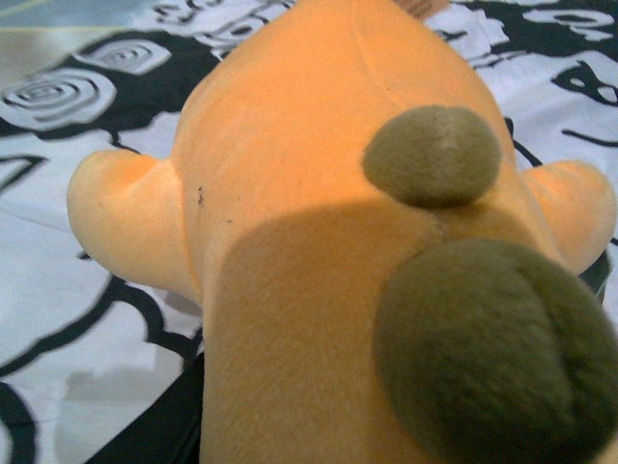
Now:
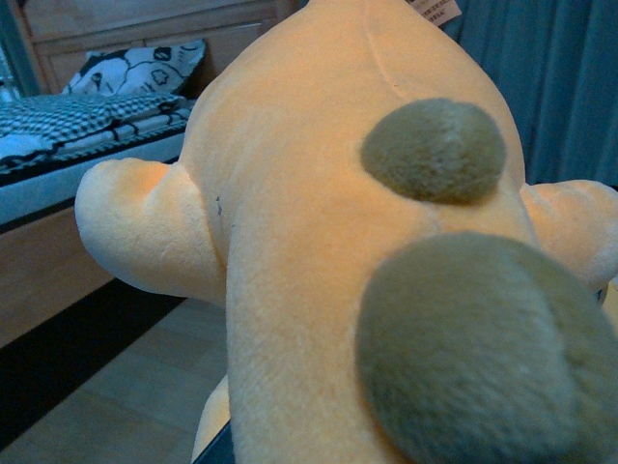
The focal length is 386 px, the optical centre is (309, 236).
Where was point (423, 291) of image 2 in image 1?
moved
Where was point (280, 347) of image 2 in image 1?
moved
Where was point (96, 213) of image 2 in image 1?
moved
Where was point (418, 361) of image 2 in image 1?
on the gripper
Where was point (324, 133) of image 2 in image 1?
moved
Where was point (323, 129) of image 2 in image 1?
moved
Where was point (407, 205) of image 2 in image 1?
moved
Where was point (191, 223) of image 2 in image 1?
moved
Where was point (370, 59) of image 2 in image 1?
moved
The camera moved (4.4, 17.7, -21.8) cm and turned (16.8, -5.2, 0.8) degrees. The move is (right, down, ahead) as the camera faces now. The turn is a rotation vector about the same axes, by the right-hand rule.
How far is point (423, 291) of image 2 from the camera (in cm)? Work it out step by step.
Match in image 1: it moved, so can't triangulate
Estimated depth ≈ 5.2 cm
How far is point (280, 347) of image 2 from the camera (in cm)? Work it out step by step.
Match in image 1: it moved, so can't triangulate
Estimated depth ≈ 6.2 cm
